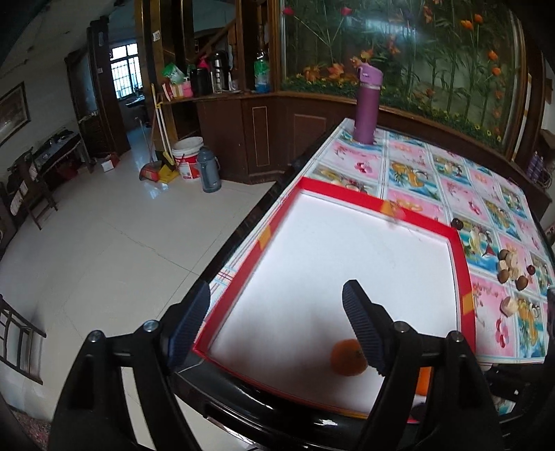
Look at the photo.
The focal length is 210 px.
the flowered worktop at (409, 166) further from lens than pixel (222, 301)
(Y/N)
Y
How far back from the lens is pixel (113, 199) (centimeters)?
167.7 cm
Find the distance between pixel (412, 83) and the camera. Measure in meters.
0.896 m
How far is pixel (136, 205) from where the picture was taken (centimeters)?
157.7 cm
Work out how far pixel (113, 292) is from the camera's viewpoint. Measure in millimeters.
975 mm
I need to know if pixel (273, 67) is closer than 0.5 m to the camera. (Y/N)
N
